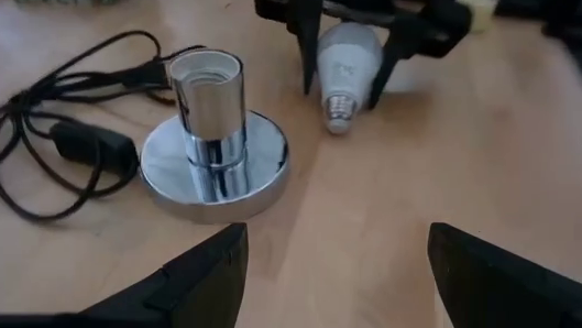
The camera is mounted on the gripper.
**Using depth, how far is the disc located at (x=266, y=168) from the bulb located at (x=348, y=58)? Measure in inches. Digits only.**
4.6

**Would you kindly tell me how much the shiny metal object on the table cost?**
Can't tell the price from the photo

**whether point (x=578, y=119) is farther from the viewer than point (x=106, y=212)**
Yes.

**In this picture, how far from the camera is point (x=246, y=219)? Measure in inches. Digits only.**
8.8

**What's the depth of the bulb located at (x=348, y=58) in this frame? Measure in inches. Digits only.**
11.1

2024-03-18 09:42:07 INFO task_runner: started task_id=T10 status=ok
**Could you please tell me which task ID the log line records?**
T10

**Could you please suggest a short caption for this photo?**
Light bulb and chrome lamp base

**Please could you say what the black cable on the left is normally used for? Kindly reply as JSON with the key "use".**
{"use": "carrying electrical power"}

